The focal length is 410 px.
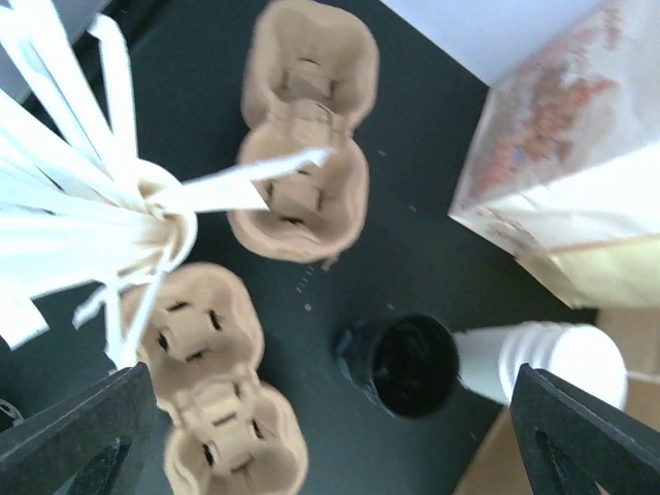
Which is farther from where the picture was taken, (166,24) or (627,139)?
(166,24)

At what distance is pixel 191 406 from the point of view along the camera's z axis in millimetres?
316

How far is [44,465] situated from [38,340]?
1.154 feet

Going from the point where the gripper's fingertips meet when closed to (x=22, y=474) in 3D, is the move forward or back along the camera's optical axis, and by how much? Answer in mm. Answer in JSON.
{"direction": "back", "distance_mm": 39}

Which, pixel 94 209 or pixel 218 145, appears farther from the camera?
pixel 218 145

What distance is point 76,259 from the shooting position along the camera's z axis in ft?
0.729

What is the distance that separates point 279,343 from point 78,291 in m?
0.191

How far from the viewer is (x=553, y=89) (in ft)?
1.382

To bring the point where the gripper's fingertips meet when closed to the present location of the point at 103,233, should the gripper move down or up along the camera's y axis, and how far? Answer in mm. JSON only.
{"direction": "up", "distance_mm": 43}

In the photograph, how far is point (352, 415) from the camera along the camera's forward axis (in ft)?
1.403

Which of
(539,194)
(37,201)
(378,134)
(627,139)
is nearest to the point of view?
(37,201)

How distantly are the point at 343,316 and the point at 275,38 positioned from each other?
27.5cm

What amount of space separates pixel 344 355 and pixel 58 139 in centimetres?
28.3

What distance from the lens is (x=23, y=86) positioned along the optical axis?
0.383 metres

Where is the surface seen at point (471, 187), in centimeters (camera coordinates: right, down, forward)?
(17.0, -7.6, 48.6)

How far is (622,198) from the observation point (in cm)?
34.2

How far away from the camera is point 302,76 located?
37.4 cm

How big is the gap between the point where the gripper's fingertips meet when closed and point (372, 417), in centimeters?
37.3

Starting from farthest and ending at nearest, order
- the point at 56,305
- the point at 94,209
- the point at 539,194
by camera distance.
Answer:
the point at 539,194, the point at 56,305, the point at 94,209

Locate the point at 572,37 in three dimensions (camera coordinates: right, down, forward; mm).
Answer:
(261, -229, 431)

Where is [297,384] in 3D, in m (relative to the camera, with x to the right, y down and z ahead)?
(-0.034, 0.136, 0.412)

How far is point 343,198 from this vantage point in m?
0.338

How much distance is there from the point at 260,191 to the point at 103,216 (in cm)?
12.1

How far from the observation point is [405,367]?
402 mm

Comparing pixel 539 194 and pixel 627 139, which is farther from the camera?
pixel 539 194

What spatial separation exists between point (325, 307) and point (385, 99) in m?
0.265

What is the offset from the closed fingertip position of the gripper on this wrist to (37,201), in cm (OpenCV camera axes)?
(-14.9, -5.8, 10.6)
